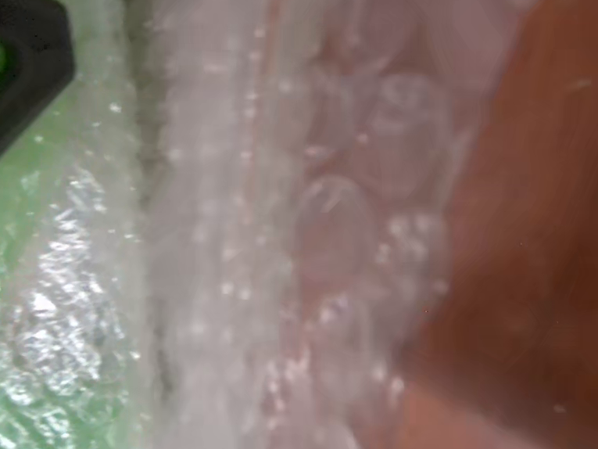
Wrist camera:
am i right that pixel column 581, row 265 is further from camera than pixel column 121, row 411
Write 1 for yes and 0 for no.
0

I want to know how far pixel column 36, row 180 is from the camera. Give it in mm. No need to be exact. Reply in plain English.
Estimated at 102 mm.

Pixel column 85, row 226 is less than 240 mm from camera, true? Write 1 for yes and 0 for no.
1

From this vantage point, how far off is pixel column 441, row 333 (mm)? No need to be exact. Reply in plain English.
99 mm, roughly.

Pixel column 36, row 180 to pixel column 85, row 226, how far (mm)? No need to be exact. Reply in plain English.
roughly 13 mm

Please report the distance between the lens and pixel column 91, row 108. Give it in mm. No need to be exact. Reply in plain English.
It's about 104 mm away.

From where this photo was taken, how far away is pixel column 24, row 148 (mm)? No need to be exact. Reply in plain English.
Close to 100 mm.

